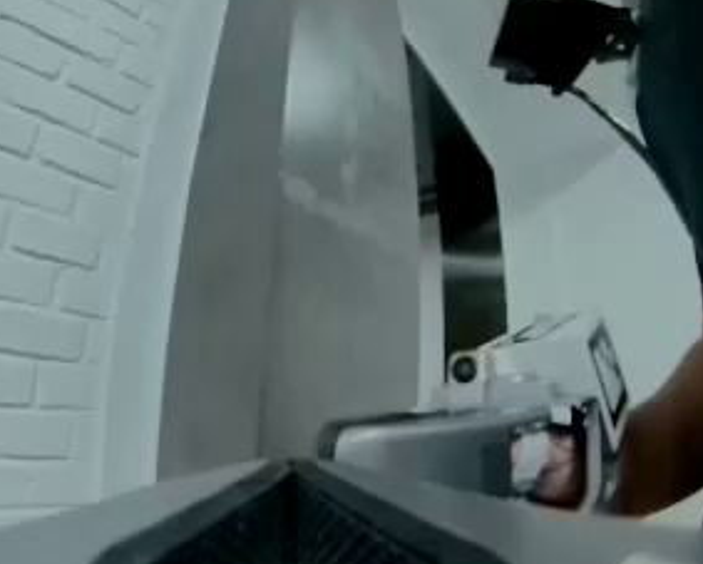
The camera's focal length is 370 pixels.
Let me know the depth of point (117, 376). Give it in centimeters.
43.1 centimeters.
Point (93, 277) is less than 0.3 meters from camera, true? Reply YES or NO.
NO.
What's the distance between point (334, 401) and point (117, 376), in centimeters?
29.2 centimeters.
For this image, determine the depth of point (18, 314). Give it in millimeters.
334 millimeters.
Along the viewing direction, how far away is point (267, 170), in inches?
17.3 inches.
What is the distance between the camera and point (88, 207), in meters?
0.422 meters.
